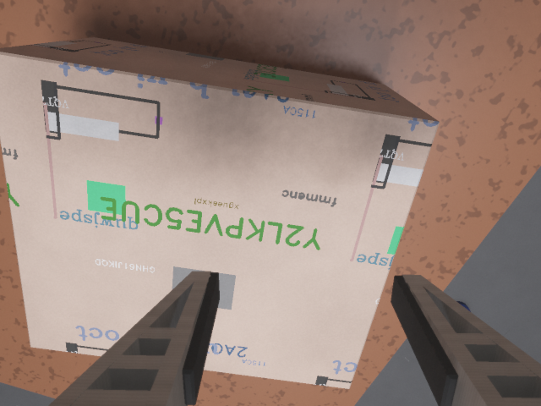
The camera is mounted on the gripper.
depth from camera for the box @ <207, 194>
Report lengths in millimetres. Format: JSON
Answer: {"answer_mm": 153}
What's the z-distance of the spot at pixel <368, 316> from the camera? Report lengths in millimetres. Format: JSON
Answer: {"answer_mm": 176}
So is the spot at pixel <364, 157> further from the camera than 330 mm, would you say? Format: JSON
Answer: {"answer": false}
